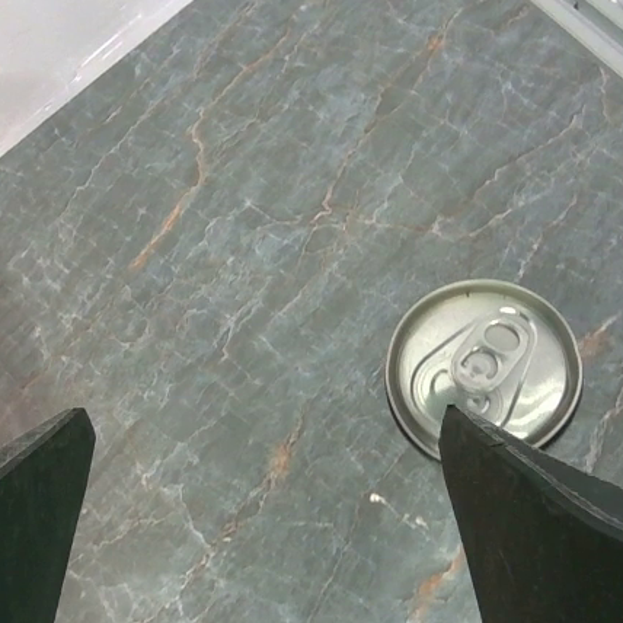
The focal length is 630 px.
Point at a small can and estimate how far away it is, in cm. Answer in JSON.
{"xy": [482, 355], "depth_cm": 17.9}
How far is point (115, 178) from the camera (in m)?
0.447
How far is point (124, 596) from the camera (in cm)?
35.7
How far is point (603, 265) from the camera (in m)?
0.314
